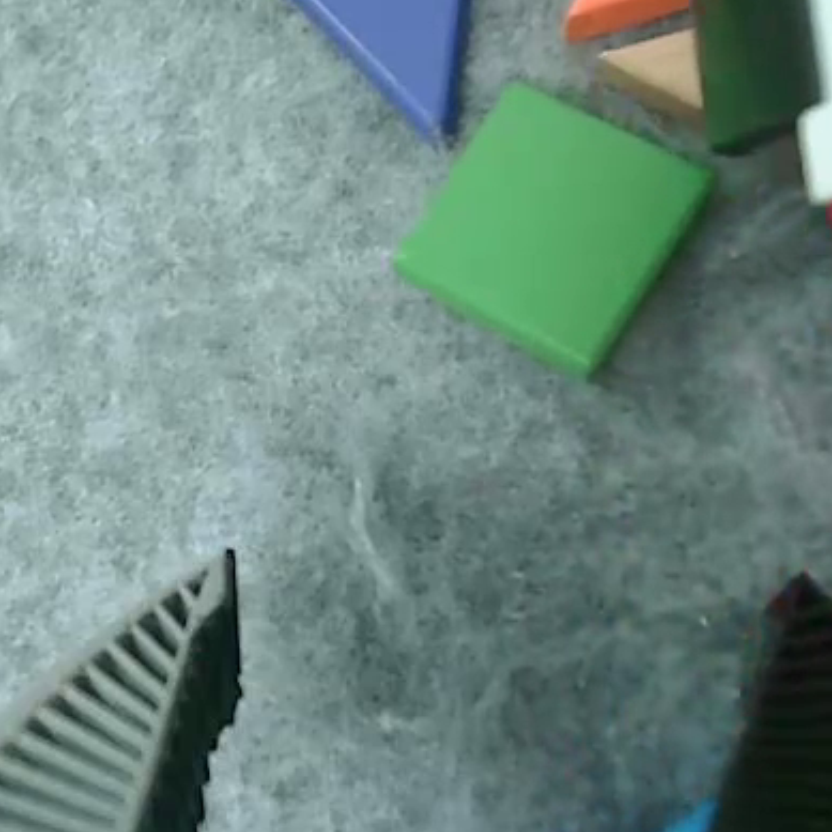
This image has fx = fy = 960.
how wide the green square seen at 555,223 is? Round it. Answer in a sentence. The green square seen at 555,223 measures 4 centimeters across.
